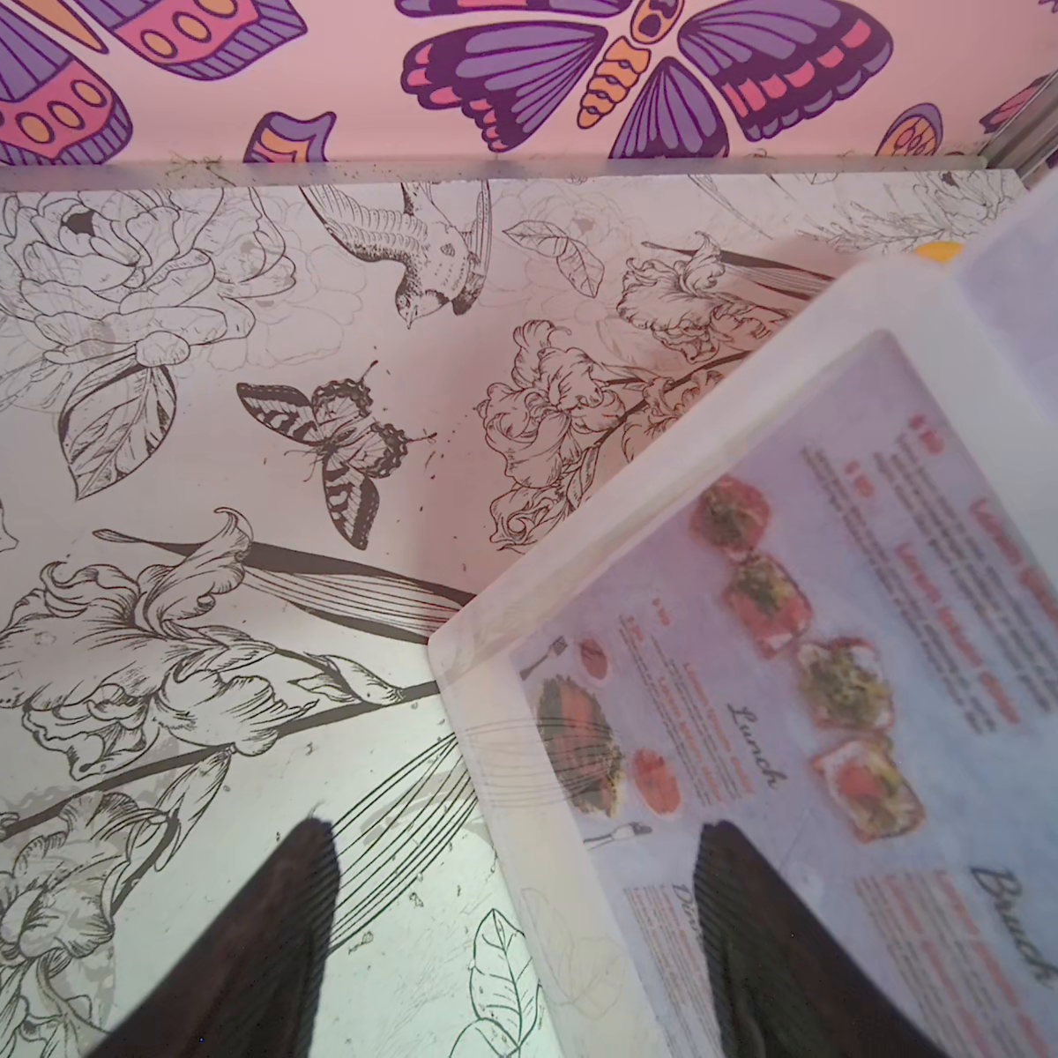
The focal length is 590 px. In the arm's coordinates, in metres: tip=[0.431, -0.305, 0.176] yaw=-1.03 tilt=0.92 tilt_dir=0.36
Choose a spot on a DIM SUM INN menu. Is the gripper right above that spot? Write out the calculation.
DIM SUM INN menu: pixel (947, 619)
Where the gripper would land: (427, 825)
Offset right in the picture ≈ 0.063 m
Offset up in the picture ≈ 0.033 m
Picture right, in the arm's axes = (cos(yaw), sin(yaw)) = (cos(-1.03), sin(-1.03)) = (0.515, -0.857)
Picture up, in the arm's axes = (-sin(yaw), cos(yaw)) = (0.857, 0.515)
Move = offset right × picture right + offset up × picture up = 0.063 × (0.515, -0.857) + 0.033 × (0.857, 0.515) = (0.061, -0.037) m
Goal = tip + move = (0.431, -0.305) + (0.061, -0.037) = (0.492, -0.342) m
Distance to move = √(0.061² + (-0.037)²) = 0.071 m
Lined up (within 0.02 m)? 0.071 ≥ 0.02, so no
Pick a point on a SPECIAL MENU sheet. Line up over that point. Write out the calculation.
SPECIAL MENU sheet: pixel (829, 674)
Where the gripper would land: (427, 825)
Offset right in the picture ≈ 0.058 m
Offset up in the picture ≈ 0.029 m
Picture right, in the arm's axes = (cos(yaw), sin(yaw)) = (cos(-1.03), sin(-1.03)) = (0.515, -0.857)
Picture up, in the arm's axes = (-sin(yaw), cos(yaw)) = (0.857, 0.515)
Move = offset right × picture right + offset up × picture up = 0.058 × (0.515, -0.857) + 0.029 × (0.857, 0.515) = (0.055, -0.035) m
Goal = tip + move = (0.431, -0.305) + (0.055, -0.035) = (0.486, -0.340) m
Distance to move = √(0.055² + (-0.035)²) = 0.065 m
Lined up to begin with (within 0.02 m)? 0.065 ≥ 0.02, so no
